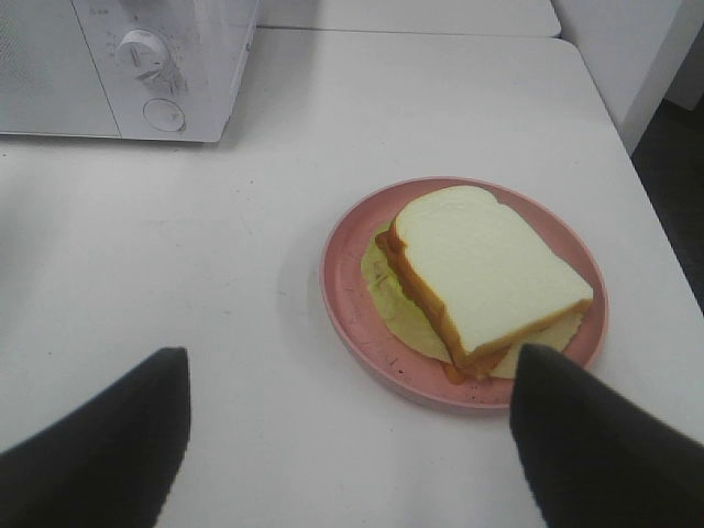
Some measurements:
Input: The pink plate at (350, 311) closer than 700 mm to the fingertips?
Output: yes
